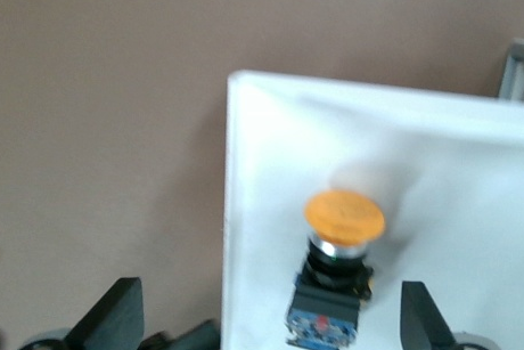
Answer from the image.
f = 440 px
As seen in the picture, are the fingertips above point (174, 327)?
yes
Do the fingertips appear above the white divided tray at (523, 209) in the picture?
no
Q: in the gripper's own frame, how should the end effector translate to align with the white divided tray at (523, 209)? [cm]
right 11.5 cm, up 1.8 cm
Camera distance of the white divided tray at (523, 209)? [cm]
20.8 cm
